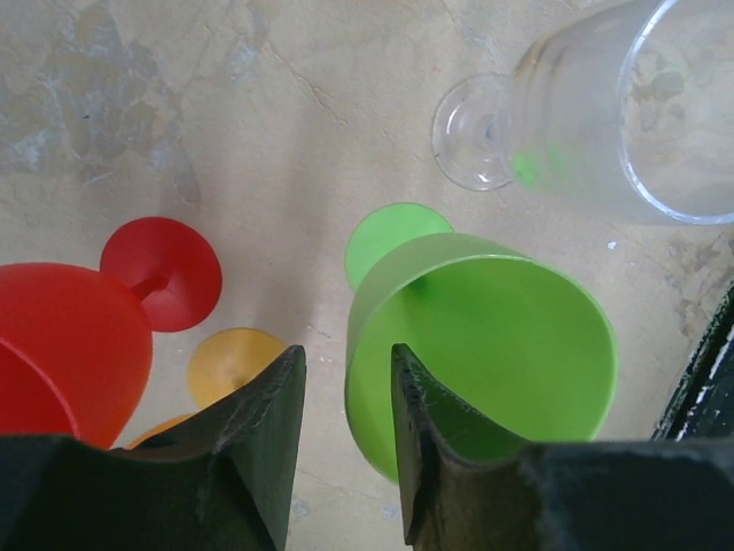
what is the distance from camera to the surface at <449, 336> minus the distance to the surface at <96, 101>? -3.6 cm.
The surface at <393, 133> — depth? 27.0 cm.
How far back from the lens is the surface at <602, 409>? 13.8 cm.
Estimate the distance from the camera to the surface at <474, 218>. 28.7 cm.
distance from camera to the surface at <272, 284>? 28.9 cm.
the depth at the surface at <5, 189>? 26.1 cm.
